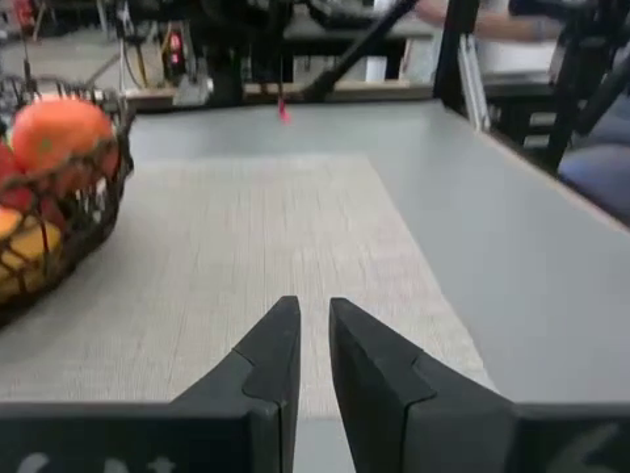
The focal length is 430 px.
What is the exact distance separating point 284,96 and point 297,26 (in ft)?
1.396

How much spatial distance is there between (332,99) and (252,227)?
1.299ft

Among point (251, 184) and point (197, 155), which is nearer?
point (251, 184)

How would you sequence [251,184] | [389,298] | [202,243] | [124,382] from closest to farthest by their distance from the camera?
[124,382] < [389,298] < [202,243] < [251,184]

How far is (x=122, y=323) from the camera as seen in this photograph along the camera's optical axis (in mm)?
263

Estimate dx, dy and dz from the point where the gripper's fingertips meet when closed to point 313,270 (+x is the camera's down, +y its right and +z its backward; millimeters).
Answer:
(5, -2, -209)

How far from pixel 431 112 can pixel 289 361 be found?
0.631 meters

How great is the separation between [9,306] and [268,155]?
0.306 meters

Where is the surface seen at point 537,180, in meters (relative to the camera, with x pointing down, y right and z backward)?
(-0.058, 0.230, -0.464)

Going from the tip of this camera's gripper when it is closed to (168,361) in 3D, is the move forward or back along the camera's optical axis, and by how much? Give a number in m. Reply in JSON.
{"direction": "forward", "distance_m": 0.131}

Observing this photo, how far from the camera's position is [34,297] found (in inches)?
10.83

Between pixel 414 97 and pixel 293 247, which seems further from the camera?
pixel 414 97

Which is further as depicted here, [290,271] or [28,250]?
[290,271]

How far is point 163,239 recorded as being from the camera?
342mm

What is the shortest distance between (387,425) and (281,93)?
661 millimetres

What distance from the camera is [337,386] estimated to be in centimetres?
9.6

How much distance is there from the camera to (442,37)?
2.193ft

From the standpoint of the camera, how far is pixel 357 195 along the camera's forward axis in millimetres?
419

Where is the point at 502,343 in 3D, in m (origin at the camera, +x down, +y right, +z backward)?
(0.066, 0.114, -0.270)

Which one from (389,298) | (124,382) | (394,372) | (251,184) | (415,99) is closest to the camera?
(394,372)

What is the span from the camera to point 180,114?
0.602 metres

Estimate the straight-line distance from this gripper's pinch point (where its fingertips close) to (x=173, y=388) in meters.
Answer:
0.153

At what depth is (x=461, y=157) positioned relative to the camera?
506 mm

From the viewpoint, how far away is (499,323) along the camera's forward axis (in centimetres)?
28.4

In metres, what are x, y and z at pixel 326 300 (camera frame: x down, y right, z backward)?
(0.043, 0.007, -0.292)

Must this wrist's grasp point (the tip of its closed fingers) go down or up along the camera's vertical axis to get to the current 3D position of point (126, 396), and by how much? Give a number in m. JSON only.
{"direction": "down", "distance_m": 0.066}

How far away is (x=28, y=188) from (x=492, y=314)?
0.292 m
